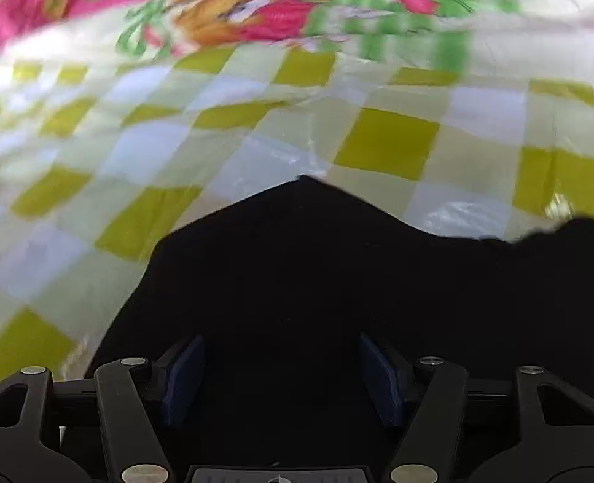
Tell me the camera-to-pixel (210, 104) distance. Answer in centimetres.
36.5
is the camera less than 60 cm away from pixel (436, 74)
Yep
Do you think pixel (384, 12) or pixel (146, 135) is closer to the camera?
pixel (146, 135)
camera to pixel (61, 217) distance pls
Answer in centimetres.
27.7
